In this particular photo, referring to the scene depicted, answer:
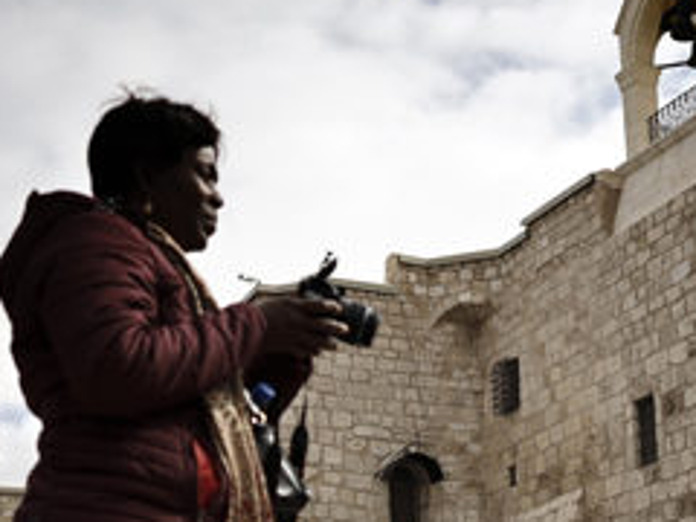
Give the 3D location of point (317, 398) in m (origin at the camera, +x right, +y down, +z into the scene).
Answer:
(-0.41, 1.88, 22.15)

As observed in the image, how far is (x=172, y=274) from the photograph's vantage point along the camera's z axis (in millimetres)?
2776

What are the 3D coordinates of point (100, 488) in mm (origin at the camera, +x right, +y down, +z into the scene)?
(-384, 354, 2556)

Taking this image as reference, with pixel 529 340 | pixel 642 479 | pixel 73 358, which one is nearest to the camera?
pixel 73 358

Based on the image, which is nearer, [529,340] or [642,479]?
[642,479]

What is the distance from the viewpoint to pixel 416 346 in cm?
2291

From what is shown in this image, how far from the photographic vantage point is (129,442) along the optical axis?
2.57 metres

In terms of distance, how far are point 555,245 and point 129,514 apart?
19.2 metres

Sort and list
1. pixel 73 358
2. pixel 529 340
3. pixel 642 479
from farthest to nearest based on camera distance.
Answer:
pixel 529 340, pixel 642 479, pixel 73 358

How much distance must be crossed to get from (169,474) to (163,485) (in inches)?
0.8

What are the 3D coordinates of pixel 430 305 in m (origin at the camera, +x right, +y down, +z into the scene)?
(1.18, 0.64, 23.05)

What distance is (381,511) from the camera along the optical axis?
72.1ft

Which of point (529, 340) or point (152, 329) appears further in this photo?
point (529, 340)

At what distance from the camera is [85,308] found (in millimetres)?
2564

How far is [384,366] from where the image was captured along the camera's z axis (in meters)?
22.6

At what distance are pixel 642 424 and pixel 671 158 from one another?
3.22 metres

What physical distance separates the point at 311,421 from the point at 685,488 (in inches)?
236

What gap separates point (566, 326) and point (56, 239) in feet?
60.6

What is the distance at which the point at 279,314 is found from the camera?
110 inches

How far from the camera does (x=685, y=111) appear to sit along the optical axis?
19206 mm

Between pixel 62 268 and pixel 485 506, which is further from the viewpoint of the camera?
pixel 485 506

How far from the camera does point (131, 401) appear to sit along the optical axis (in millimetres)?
2536

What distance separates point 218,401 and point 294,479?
241 millimetres
